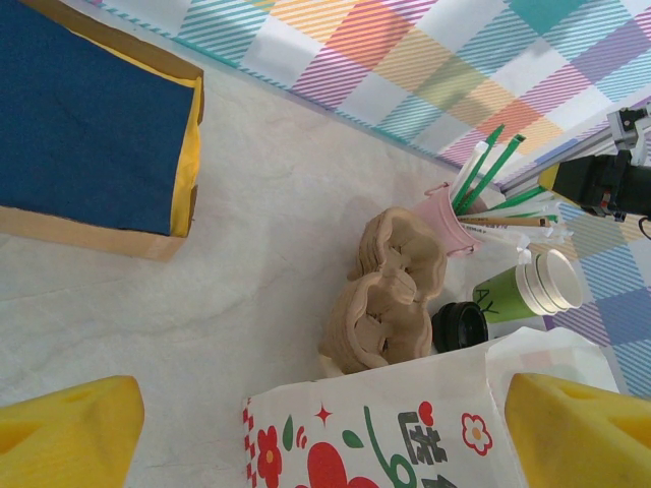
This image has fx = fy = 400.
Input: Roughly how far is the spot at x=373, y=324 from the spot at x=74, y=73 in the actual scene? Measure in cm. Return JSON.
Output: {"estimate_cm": 38.6}
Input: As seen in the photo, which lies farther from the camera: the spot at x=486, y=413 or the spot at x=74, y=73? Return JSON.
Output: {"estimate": "spot at x=74, y=73"}
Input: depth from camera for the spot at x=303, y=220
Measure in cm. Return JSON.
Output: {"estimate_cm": 50.8}
